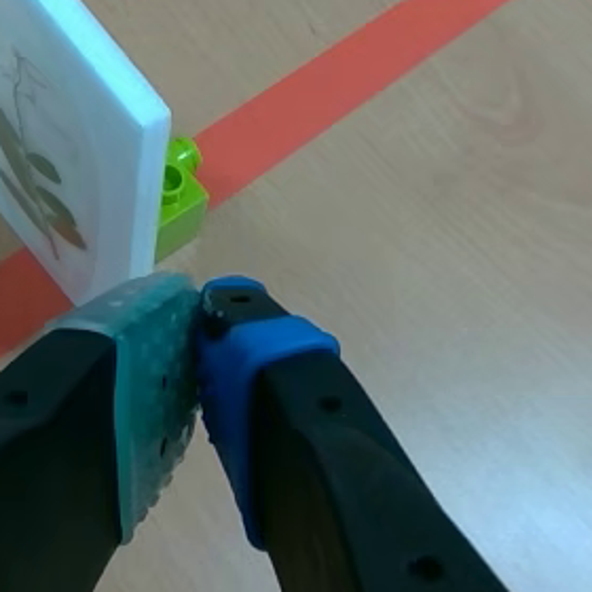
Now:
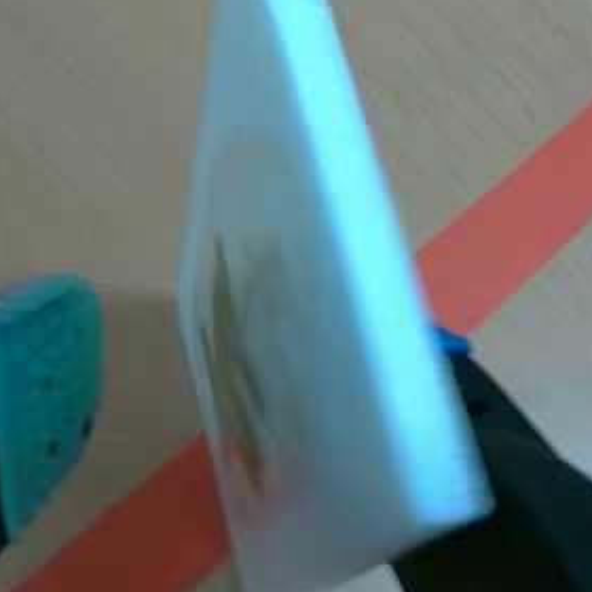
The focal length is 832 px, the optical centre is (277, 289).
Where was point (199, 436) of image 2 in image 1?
[22, 248]
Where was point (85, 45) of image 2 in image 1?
out of view
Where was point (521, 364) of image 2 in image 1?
[279, 212]
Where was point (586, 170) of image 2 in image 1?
[353, 74]
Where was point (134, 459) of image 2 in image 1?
out of view
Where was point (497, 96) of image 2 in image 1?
[288, 16]
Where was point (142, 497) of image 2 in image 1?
out of view
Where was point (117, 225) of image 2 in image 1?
out of view
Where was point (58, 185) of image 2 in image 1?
out of view
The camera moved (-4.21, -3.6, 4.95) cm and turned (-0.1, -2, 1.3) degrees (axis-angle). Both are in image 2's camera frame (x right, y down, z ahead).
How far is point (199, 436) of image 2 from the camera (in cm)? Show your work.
In image 1: (22, 248)
Lens distortion: small
Corrected for the turn = (22, 248) rotated by (0.1, 2, -1.3) degrees = (53, 252)
Shift in y = 252 - 436 = -184 px
Pixels from centre = 252 - 289 = -37 px
Depth = (focal length · move down - pixels from centre · move ahead) / shift = (832 · (-3.6) - (-37) · 4.95) / (-184) = (-2995.2 - (-183.15)) / (-184) = -2812.05 / (-184) = 15.3 cm
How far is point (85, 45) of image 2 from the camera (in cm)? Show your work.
In image 1: out of view, so can't triangulate
Depth ≈ 18.7 cm
